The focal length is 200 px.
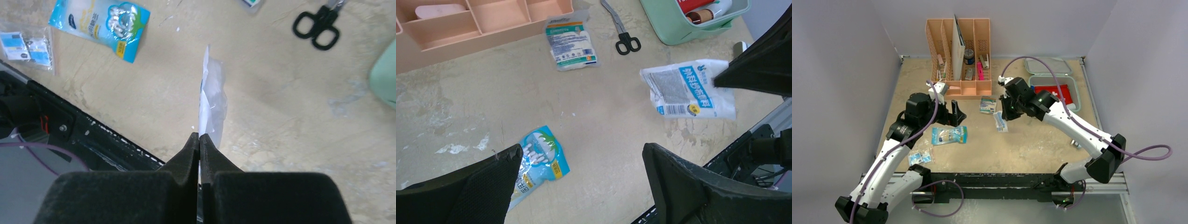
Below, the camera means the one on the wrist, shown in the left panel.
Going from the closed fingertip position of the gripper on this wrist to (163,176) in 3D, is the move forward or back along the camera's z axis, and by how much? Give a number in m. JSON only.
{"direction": "back", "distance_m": 0.115}

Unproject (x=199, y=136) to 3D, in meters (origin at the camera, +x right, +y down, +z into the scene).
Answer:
(-0.001, 0.014, 0.132)

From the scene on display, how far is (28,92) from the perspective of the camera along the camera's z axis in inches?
16.40

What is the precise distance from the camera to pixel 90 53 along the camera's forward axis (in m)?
0.372

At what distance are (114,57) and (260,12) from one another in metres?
0.254

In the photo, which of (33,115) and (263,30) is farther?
(33,115)

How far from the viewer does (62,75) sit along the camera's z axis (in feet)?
1.310

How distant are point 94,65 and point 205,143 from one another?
347 millimetres

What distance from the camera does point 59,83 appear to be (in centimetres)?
40.8

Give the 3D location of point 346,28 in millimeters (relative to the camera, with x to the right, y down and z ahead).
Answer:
(194, -116, 268)

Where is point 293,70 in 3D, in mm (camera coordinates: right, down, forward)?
(136, -67, 297)

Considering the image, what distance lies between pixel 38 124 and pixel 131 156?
0.221 metres

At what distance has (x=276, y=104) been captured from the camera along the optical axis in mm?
318

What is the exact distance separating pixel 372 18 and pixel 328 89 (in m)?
0.101

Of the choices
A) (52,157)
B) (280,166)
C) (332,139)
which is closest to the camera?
(332,139)

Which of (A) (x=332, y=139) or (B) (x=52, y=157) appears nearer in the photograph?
(A) (x=332, y=139)

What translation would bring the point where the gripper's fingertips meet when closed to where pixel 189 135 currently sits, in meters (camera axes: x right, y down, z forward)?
(-0.021, 0.021, 0.220)

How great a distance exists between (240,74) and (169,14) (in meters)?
0.147

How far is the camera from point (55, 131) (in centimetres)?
43.0

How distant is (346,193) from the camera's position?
33.0 cm

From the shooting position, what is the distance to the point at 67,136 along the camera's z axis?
1.397 feet

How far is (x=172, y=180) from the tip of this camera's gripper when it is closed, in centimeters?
11.2

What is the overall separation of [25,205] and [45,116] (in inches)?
11.43

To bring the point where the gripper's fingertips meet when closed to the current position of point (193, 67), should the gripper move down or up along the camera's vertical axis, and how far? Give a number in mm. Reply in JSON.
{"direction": "up", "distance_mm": 93}

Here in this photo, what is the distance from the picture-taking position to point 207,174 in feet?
0.253

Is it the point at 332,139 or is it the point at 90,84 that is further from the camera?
the point at 90,84

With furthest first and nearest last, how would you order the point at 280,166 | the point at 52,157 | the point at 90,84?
the point at 52,157
the point at 90,84
the point at 280,166
